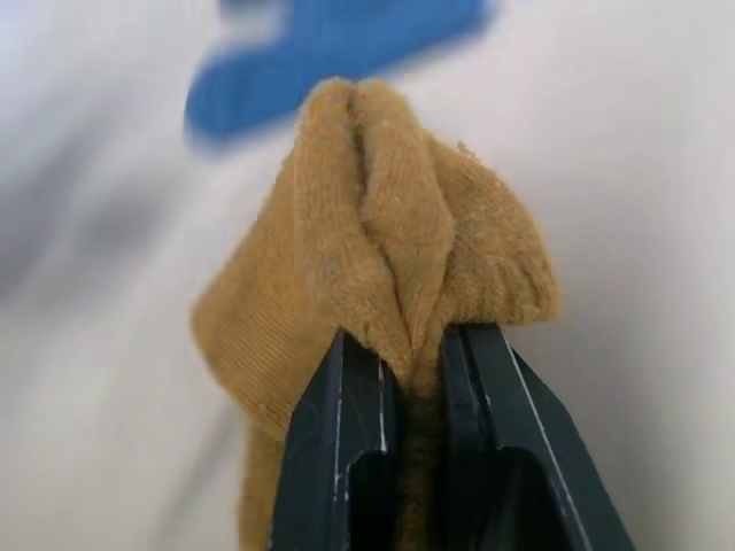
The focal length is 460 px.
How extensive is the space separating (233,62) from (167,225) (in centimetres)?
8.5

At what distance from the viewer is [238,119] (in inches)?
7.93

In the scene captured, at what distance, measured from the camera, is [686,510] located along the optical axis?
0.079 meters

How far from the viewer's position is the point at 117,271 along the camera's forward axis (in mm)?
175

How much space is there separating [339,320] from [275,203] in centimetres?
4.9

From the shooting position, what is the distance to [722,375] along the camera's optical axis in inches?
3.49

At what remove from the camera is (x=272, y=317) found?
10.3cm

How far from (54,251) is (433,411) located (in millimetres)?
198

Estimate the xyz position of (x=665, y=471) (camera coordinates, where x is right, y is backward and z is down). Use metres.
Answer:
(0.057, -0.083, 0.037)

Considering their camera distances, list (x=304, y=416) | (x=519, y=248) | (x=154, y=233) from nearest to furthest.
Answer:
1. (x=304, y=416)
2. (x=519, y=248)
3. (x=154, y=233)

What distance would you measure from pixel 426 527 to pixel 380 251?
0.141 ft

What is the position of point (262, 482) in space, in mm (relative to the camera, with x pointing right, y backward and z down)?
(-20, -94, 44)

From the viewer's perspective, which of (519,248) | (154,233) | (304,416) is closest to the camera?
(304,416)

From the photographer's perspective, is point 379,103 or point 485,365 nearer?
point 485,365

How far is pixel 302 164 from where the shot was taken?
0.092 m

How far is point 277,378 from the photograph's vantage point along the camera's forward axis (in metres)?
0.097

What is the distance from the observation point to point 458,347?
0.070 meters

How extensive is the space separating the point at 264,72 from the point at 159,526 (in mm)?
179

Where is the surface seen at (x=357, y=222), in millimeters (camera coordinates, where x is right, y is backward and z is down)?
(0, -81, -10)

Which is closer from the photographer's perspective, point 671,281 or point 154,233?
point 671,281

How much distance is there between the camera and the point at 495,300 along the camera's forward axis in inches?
2.99
